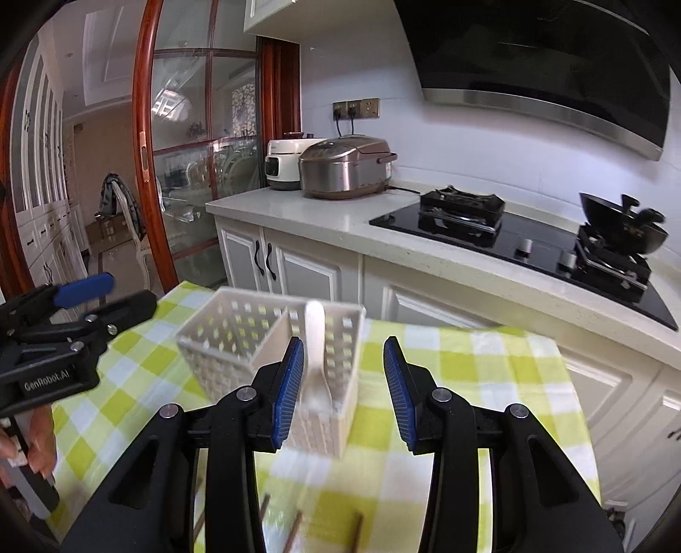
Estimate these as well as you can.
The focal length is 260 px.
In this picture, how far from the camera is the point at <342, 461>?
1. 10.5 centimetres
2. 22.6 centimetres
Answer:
2
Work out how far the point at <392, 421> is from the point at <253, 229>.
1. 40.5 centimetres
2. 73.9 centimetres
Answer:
2
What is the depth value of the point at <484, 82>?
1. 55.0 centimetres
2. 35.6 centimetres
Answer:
1
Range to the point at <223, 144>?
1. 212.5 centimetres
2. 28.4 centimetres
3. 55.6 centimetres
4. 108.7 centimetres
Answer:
4
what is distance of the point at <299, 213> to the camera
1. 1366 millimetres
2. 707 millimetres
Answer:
2
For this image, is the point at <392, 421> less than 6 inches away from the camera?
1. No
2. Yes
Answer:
1
